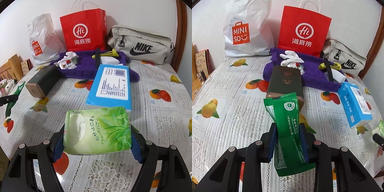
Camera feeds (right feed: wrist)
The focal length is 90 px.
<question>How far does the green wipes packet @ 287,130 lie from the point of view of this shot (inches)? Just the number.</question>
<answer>4.2</answer>
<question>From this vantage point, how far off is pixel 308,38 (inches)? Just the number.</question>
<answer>14.5</answer>
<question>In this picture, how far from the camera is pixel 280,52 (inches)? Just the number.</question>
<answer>15.6</answer>
